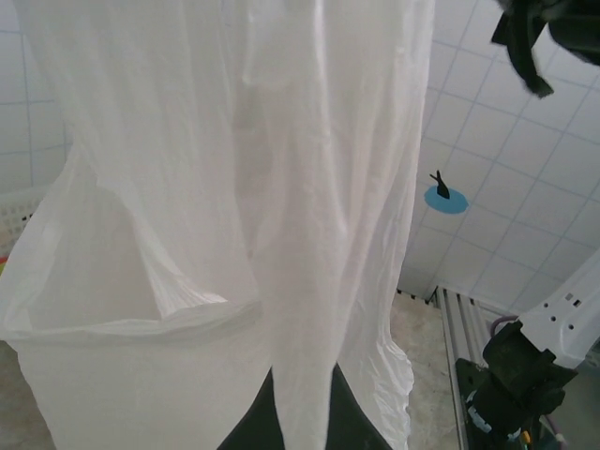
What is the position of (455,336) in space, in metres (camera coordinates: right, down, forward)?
(0.277, 0.194, 0.648)

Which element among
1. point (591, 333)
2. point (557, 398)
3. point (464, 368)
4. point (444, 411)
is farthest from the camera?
point (464, 368)

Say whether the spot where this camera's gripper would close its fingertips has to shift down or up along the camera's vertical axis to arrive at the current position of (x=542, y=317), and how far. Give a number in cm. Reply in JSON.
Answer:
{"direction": "down", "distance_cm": 7.1}

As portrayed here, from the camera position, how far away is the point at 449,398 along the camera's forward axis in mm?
518

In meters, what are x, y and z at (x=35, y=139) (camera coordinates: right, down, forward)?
(-0.431, -0.143, 0.594)

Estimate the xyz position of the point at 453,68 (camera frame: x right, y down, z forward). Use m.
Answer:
(0.264, -0.270, 0.624)

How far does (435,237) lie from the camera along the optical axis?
29.41 inches

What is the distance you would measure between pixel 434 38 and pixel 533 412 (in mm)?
571

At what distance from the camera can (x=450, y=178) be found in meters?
0.70

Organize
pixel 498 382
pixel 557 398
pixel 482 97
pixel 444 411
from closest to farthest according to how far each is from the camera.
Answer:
pixel 557 398, pixel 498 382, pixel 444 411, pixel 482 97

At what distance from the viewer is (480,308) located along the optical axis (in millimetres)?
754

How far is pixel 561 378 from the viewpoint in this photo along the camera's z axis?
410 mm

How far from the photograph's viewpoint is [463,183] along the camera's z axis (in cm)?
69.3

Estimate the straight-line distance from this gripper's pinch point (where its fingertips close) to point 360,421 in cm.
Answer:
4.0

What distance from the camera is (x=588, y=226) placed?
26.41 inches

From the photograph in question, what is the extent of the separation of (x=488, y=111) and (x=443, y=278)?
0.34 metres

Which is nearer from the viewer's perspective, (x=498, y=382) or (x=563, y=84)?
(x=498, y=382)

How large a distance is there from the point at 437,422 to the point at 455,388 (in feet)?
0.25

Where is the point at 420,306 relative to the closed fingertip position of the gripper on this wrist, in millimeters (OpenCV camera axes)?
(232, 119, 608)

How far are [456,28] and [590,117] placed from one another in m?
0.27

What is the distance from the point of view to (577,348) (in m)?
0.39

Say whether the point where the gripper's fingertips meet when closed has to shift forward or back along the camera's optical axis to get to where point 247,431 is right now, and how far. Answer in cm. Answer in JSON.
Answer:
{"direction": "back", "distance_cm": 4.1}

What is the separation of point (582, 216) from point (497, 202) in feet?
0.49

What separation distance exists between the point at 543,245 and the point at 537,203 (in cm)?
8.7

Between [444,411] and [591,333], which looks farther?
[444,411]

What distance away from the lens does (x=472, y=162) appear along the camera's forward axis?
676 millimetres
